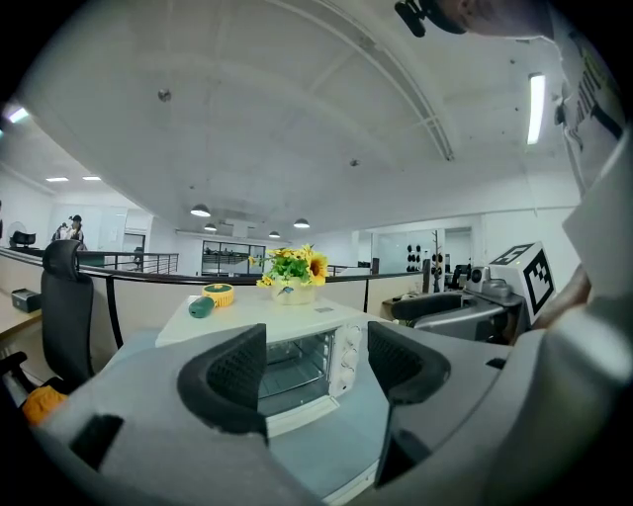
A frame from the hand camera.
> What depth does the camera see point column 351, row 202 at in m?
Estimated at 4.26 m.
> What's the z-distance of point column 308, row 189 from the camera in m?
Maybe 4.34 m.
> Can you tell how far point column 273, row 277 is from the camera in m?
Point column 273, row 277 sits about 0.36 m away.
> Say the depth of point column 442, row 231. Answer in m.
It's about 3.78 m away.
